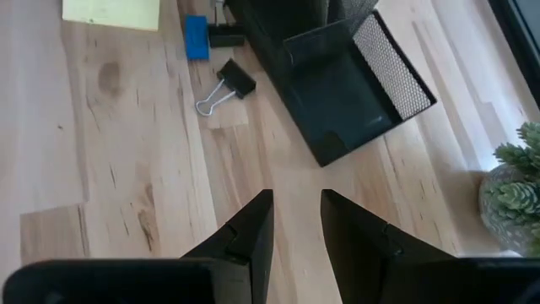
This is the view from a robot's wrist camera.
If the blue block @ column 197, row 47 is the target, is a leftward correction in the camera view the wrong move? No
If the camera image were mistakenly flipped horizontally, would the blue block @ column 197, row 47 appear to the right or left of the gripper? Right
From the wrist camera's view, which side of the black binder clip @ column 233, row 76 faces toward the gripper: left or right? Right
